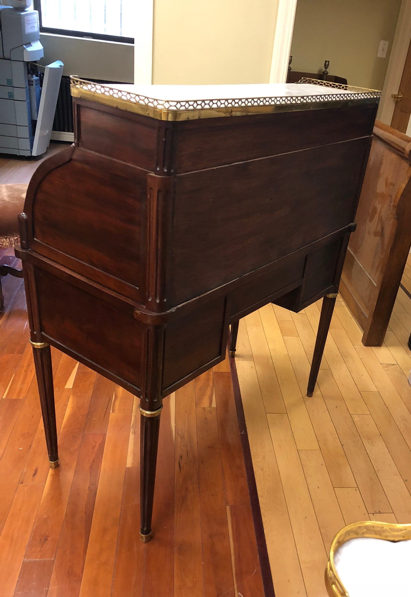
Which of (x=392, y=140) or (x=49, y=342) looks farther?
(x=392, y=140)

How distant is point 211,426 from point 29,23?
4.06m

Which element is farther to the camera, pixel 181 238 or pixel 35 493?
pixel 35 493

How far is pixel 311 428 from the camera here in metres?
2.06

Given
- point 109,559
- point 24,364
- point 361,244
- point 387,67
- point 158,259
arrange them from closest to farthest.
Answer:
point 158,259 < point 109,559 < point 24,364 < point 361,244 < point 387,67

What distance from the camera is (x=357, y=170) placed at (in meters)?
1.72

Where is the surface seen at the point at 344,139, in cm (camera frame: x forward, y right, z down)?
(156, 45, -51)

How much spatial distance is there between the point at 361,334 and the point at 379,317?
21cm

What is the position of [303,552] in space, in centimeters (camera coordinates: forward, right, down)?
(154, 31, 81)

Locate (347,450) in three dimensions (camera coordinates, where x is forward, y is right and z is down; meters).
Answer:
(1.96, 0.57, 0.61)

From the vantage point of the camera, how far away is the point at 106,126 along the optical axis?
41.9 inches

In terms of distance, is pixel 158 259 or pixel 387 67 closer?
pixel 158 259

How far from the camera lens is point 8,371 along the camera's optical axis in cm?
224

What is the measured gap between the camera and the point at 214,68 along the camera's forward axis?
249 cm

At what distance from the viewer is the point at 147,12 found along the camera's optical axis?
90.6 inches

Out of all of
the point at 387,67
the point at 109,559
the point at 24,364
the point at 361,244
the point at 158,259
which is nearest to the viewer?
the point at 158,259

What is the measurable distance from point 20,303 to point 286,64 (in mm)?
1949

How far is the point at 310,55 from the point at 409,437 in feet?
13.5

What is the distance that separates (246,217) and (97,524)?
1086 mm

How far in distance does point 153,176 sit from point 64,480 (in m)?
1.22

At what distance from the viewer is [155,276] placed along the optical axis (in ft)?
3.50

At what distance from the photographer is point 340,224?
1785 millimetres

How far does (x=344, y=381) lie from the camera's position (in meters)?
2.37
